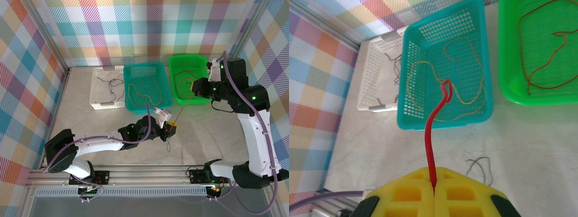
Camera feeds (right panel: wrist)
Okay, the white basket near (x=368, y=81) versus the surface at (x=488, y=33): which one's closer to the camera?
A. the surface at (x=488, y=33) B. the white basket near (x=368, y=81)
A
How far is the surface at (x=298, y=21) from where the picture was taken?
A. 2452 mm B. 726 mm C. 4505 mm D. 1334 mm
B
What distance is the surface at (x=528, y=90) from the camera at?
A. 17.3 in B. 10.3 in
A
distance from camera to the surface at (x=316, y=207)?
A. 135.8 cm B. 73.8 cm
B
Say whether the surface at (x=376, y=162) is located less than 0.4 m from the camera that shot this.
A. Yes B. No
B
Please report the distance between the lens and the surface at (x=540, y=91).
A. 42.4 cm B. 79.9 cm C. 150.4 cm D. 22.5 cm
A
